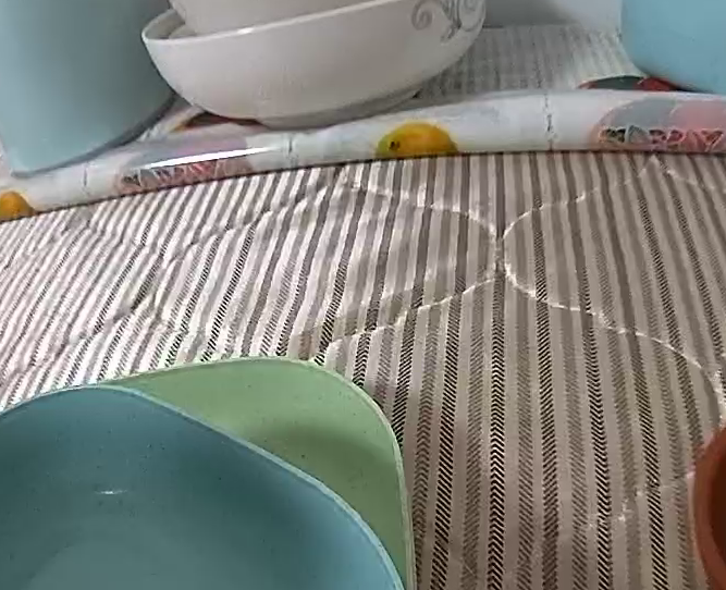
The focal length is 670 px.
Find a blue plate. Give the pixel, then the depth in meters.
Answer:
(x=124, y=580), 0.142 meters
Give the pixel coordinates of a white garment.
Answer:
no white garment visible
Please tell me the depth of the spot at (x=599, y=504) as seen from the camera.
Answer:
0.178 meters
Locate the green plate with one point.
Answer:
(x=299, y=430)
